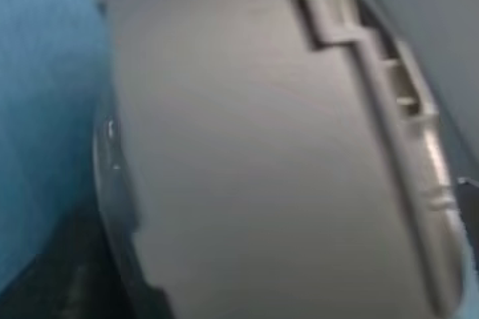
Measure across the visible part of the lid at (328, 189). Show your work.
True span ≈ 5.4 cm
Edge pixels: (109, 236), (447, 164)
Apparent span = √((447 - 109)² + (236 - 164)²) = 346 px
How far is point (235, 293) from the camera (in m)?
0.065
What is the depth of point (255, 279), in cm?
6.5
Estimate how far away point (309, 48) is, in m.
0.069
